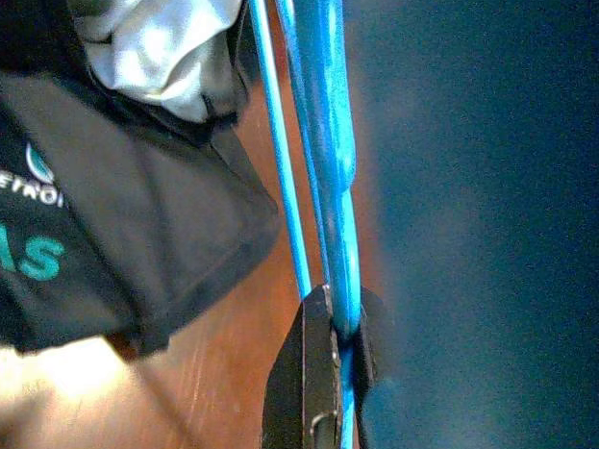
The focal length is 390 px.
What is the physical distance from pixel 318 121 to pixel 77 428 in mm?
241

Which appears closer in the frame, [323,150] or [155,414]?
[323,150]

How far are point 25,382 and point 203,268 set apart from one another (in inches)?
4.49

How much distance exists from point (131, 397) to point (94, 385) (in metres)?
0.023

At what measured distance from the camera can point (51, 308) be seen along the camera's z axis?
21.8 centimetres

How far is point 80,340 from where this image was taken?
0.232 meters

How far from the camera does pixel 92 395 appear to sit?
231 millimetres

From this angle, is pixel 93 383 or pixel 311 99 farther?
pixel 93 383

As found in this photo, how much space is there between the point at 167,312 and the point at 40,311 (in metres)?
0.069

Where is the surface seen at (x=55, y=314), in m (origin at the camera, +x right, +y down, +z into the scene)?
(-0.138, 0.051, 0.219)

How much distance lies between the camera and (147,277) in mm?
240

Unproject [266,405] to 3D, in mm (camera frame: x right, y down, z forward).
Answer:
(-6, 34, 73)

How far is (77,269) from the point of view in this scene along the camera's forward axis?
228 millimetres

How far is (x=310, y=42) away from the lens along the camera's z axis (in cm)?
6.1

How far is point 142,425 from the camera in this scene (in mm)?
242

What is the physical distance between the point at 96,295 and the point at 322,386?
8.11 inches

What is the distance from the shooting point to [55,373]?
8.80 inches

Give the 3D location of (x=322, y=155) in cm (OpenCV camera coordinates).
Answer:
(0.4, -1.2, 6.8)

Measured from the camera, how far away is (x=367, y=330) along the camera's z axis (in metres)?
0.084

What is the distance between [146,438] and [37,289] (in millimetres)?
112
